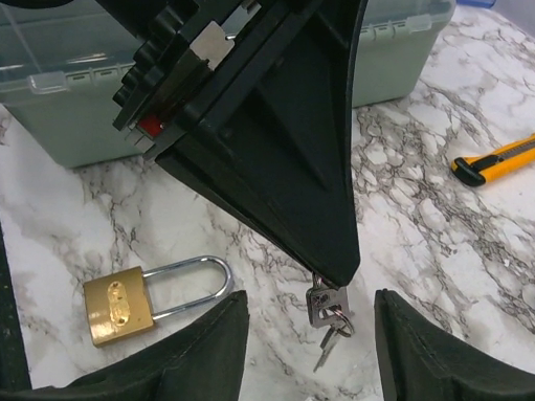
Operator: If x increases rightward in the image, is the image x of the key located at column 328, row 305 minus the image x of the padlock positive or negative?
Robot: positive
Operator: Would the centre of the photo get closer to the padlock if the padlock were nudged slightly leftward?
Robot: no
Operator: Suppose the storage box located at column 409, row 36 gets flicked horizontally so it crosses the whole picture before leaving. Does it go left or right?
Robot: left
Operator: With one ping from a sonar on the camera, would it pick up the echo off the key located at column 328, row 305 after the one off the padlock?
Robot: no
